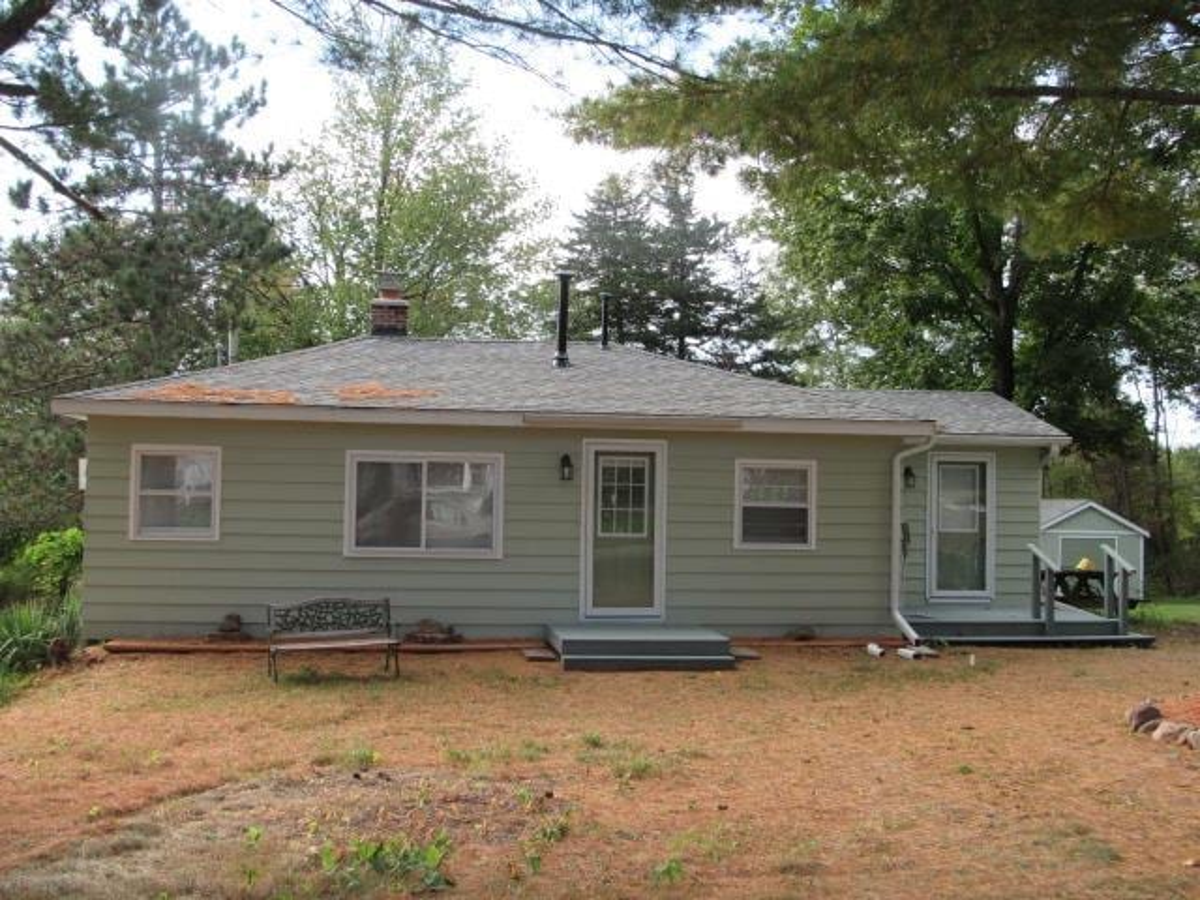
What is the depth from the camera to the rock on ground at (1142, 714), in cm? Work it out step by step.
Opposite edges: (1127, 726), (1160, 707)
Physical size parallel to the image plane ~ 27.7 cm
Size in pixels = sqrt((1160 - 1127)**2 + (726 - 707)**2) = 38 px
Focal length ~ 1130 px
Depth = focal length * physical size / size in pixels = 1130 * 27.7 / 38 = 823.7 cm
